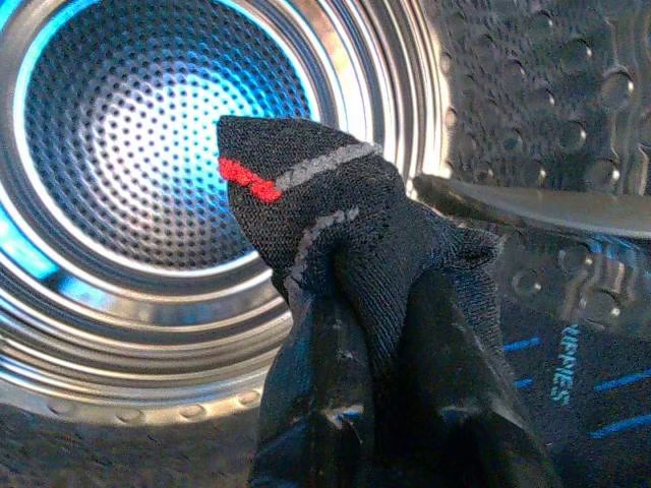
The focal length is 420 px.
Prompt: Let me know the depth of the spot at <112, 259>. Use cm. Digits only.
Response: 46.8

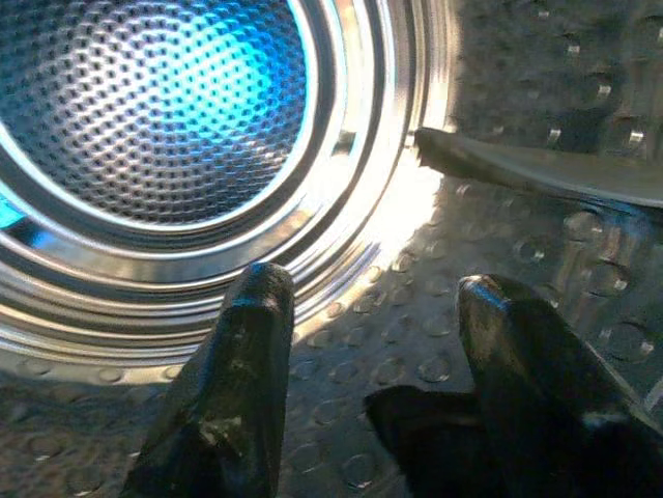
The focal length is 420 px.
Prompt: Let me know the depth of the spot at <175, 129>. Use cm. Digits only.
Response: 45.3

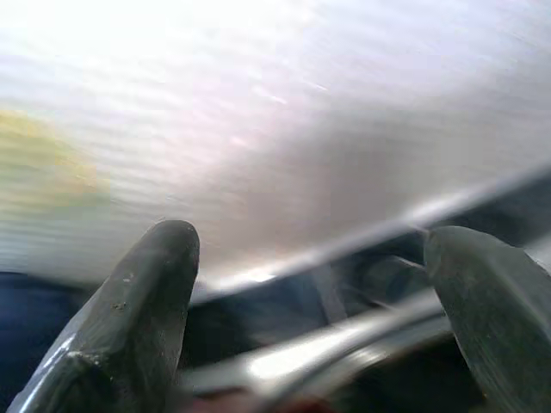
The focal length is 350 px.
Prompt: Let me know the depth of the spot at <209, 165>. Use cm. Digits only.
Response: 16.2

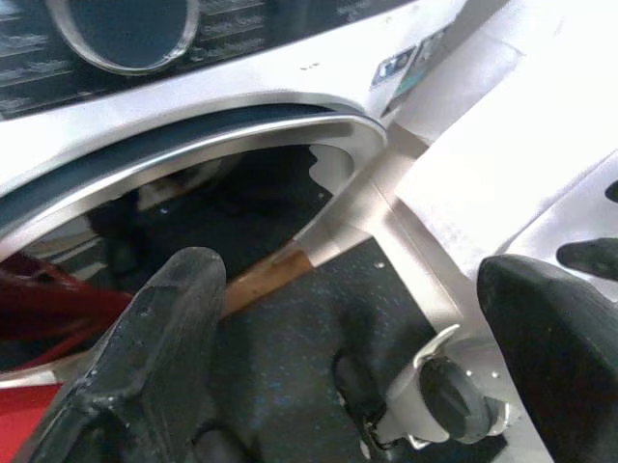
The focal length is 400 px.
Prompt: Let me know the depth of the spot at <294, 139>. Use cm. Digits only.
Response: 28.4

